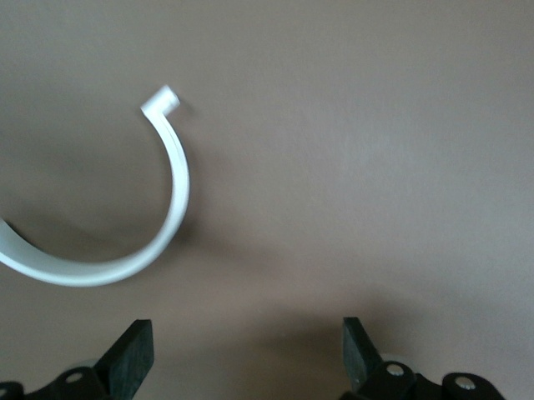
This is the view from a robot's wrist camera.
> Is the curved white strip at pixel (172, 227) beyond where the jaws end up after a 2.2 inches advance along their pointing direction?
Yep
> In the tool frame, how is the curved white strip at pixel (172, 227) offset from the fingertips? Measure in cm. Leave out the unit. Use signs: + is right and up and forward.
(-6.5, 3.6, 9.0)
